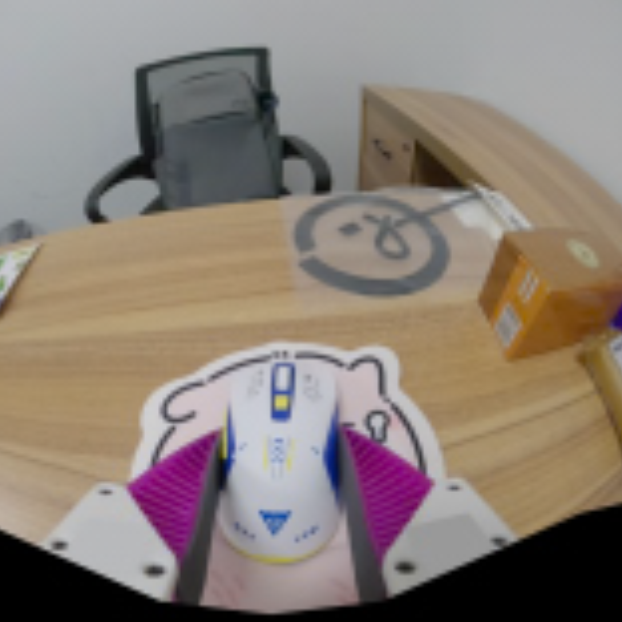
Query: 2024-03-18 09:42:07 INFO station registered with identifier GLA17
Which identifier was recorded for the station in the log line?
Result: The identifier recorded for the station was GLA17.
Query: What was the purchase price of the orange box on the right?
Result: The photo cannot show this.
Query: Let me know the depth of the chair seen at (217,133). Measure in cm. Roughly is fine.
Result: 80cm
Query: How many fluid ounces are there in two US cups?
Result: There are 16 US fluid ounces in two US cups.
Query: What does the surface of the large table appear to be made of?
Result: It appears to be made of wood or a wood-effect laminate.
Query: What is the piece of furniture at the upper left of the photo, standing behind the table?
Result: It is an office chair with armrests and a dark backrest.
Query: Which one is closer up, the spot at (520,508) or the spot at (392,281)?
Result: the spot at (520,508)
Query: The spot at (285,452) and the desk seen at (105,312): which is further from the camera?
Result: the desk seen at (105,312)
